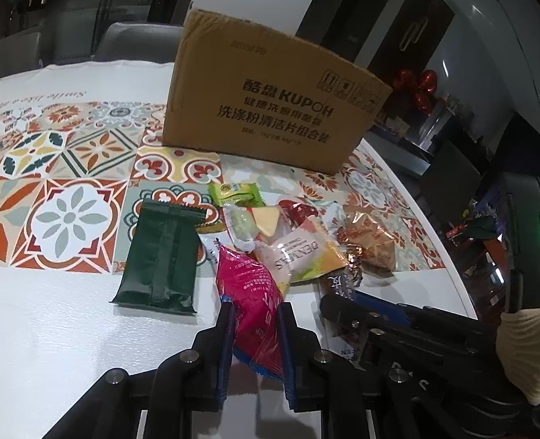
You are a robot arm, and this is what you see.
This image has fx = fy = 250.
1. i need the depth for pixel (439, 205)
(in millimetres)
Roughly 1257 mm.
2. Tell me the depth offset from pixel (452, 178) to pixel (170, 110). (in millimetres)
Roughly -926 mm.
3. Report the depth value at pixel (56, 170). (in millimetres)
Roughly 170 mm.
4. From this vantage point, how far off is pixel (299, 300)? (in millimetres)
Roughly 179 mm.
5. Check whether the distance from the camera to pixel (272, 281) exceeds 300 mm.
No.
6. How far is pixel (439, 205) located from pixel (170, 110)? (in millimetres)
Roughly 1538 mm.
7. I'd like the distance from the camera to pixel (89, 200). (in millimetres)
Roughly 165 mm.
